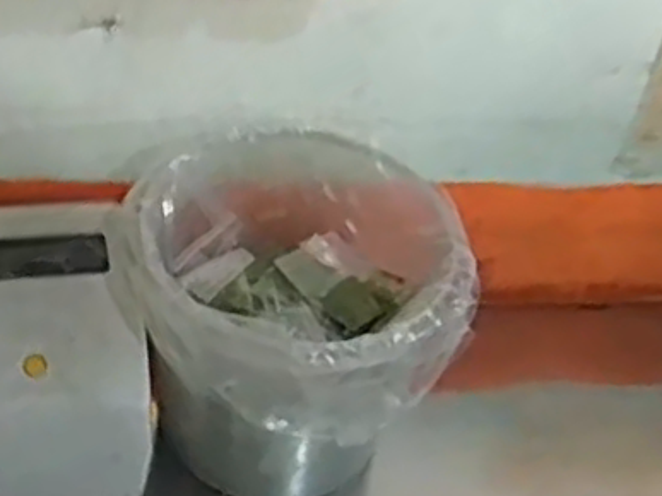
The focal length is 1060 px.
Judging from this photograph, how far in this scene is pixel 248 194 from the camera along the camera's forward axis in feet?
3.073

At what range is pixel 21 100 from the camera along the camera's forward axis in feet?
2.779

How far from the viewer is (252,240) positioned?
965 mm

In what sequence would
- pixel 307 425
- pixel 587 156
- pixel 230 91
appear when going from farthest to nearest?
pixel 587 156 → pixel 230 91 → pixel 307 425

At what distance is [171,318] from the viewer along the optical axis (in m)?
0.755

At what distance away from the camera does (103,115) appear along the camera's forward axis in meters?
0.864

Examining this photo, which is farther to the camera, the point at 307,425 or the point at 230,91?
the point at 230,91

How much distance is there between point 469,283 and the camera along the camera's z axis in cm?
79.6

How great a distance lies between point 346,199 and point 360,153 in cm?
5.2

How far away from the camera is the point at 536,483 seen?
1401 millimetres

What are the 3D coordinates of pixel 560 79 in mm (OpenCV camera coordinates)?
(197, -145, 947)

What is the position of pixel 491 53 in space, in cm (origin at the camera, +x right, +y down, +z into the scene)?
(13.5, -16.4, 92.2)

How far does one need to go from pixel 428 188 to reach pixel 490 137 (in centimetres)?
15.4

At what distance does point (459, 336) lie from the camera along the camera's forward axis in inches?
31.15

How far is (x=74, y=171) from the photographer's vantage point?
88.7 centimetres

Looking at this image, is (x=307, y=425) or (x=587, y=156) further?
(x=587, y=156)

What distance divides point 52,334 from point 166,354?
0.290ft

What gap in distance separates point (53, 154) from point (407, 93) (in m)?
0.311

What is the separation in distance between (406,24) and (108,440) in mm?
415

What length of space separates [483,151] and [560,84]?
0.091m

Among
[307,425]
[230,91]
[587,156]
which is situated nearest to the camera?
[307,425]

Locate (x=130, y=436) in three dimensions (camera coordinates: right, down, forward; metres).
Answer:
(-0.155, 0.147, 0.804)
